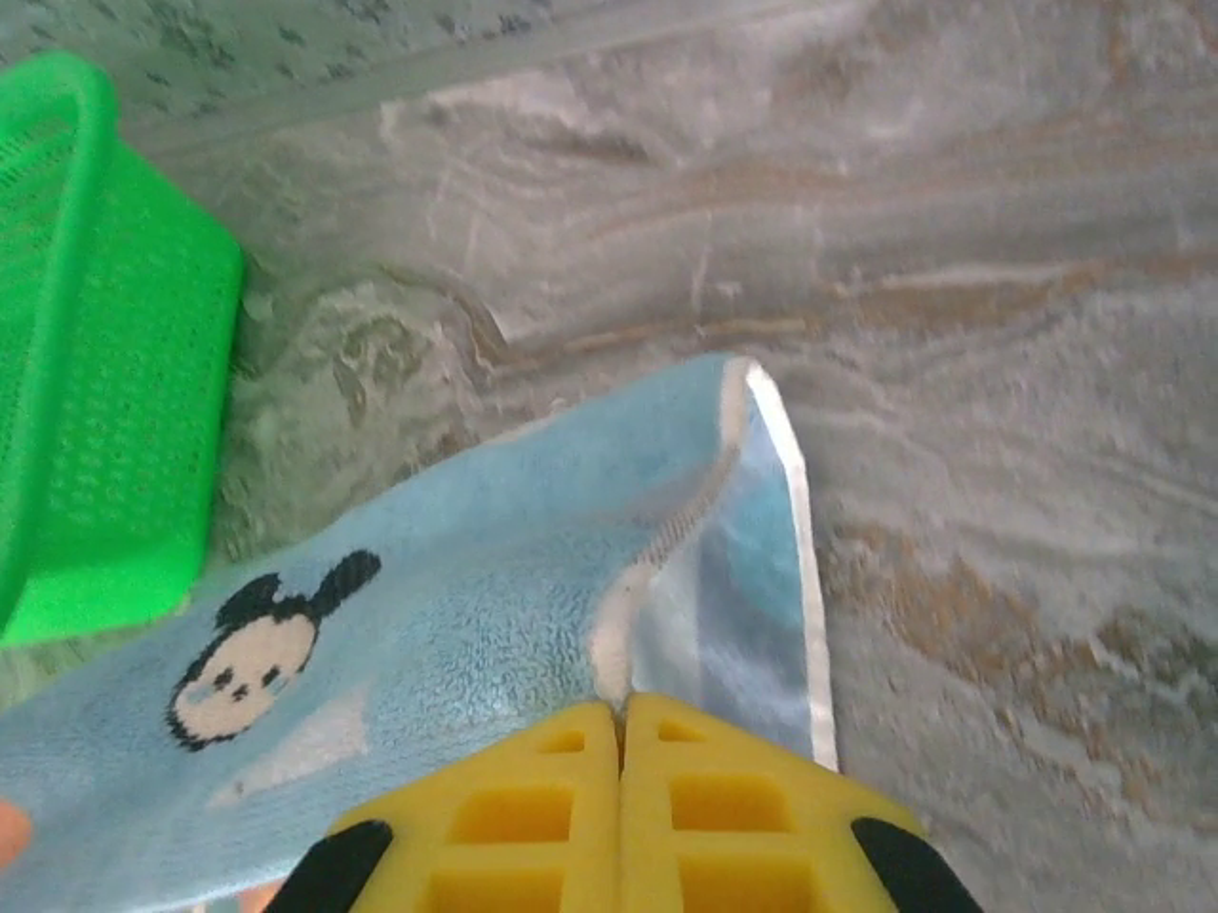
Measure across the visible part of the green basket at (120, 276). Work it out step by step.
Physical size: about 20.1 cm
Edges: (120, 141), (120, 624)
Size in pixels = 624 - 141 = 483 px
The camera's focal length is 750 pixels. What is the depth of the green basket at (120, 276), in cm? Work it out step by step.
Distance = focal length * physical size / size in pixels = 750 * 20.1 / 483 = 31.2 cm
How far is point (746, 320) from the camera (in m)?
0.246
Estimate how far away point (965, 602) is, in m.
0.198
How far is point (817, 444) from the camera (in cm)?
22.6
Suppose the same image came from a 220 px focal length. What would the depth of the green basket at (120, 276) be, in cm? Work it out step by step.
Distance = focal length * physical size / size in pixels = 220 * 20.1 / 483 = 9.2 cm
